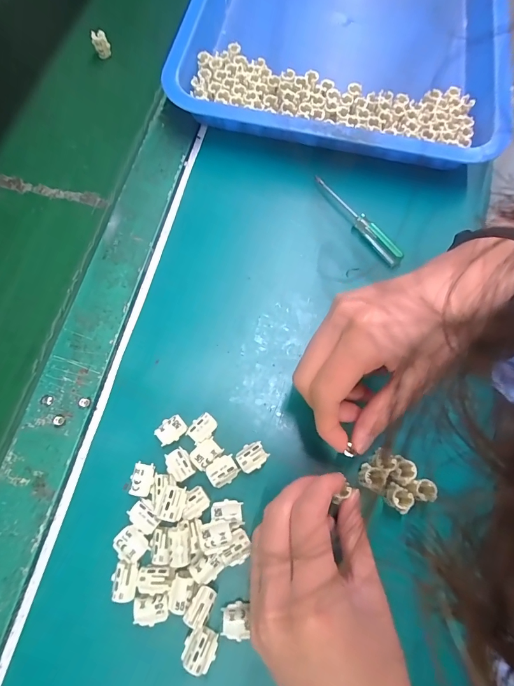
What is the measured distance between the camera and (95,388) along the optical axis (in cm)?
28.9

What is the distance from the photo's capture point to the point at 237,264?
343mm

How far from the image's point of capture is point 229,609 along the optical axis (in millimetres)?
234

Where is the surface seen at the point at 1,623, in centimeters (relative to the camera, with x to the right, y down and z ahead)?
(-16.6, 18.2, 23.0)

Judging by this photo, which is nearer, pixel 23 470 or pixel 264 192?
pixel 23 470

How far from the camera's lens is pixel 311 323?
31.7cm

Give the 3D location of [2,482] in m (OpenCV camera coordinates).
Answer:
(-0.185, 0.101, 0.260)

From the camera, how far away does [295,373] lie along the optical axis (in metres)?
0.248

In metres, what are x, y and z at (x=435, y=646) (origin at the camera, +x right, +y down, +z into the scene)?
(0.099, 0.168, 0.201)

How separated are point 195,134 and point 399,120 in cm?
20.6

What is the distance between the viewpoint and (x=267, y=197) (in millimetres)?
375

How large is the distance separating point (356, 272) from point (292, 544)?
9.23 inches

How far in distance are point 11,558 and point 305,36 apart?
79.4 cm

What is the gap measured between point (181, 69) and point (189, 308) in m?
0.243

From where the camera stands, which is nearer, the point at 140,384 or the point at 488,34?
the point at 140,384

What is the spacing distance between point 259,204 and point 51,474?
30.0cm

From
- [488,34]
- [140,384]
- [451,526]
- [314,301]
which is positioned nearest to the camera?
[451,526]

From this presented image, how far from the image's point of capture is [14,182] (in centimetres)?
36.3

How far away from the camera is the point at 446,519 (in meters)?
0.250

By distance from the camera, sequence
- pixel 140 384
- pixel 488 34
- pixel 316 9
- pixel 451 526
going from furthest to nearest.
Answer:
pixel 316 9
pixel 488 34
pixel 140 384
pixel 451 526

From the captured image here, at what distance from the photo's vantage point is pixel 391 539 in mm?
249

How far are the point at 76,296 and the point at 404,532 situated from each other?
1.048 ft

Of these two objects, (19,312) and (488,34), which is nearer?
(19,312)
